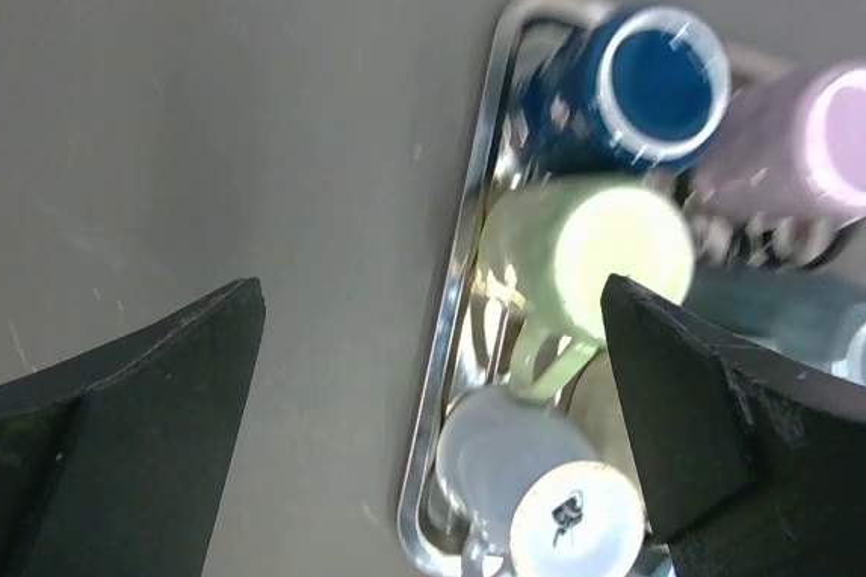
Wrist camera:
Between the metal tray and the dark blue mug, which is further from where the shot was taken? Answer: the metal tray
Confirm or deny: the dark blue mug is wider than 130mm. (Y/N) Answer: N
